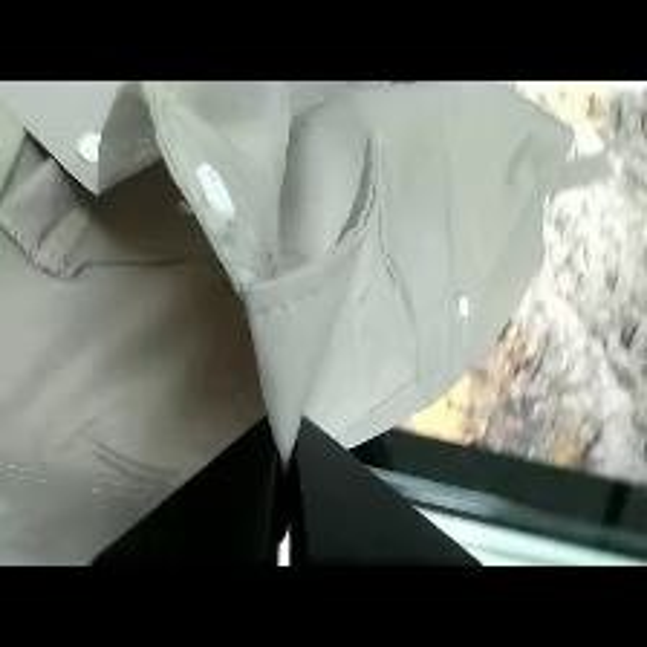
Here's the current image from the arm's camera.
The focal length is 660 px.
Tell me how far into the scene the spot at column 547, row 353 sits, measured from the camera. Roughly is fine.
482 millimetres
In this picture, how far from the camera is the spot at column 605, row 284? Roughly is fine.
472 millimetres
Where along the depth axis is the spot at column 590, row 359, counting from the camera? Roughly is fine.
481 millimetres
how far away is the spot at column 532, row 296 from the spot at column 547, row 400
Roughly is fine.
78 millimetres
